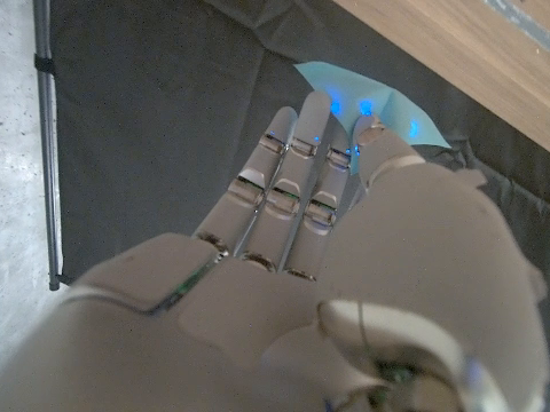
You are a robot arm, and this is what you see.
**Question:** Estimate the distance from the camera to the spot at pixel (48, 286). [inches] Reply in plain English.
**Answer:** In camera coordinates, the spot at pixel (48, 286) has a depth of 25.3 in.

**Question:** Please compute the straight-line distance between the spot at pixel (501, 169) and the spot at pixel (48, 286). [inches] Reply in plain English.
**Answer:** In the real scene, the spot at pixel (501, 169) and the spot at pixel (48, 286) are separated by 38.2 in, point to point.

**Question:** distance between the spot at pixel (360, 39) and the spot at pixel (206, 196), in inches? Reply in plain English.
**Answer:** The vector from the spot at pixel (360, 39) to the spot at pixel (206, 196) has a length of 14.2 in.

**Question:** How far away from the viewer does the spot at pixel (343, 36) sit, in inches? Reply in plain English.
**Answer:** From where the picture was taken, the spot at pixel (343, 36) is about 14.8 in away.

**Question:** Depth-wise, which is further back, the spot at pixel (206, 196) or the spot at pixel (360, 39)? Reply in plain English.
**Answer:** Of the spot at pixel (206, 196) and the spot at pixel (360, 39), the one farther from the camera is the spot at pixel (206, 196).

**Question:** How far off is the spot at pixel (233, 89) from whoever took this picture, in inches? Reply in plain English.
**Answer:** From where the picture was taken, the spot at pixel (233, 89) is about 16.9 in away.

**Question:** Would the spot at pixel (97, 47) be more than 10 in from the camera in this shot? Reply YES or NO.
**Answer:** YES

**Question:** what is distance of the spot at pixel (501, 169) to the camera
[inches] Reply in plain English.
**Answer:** By my estimate, the spot at pixel (501, 169) is 15.9 in from the camera.

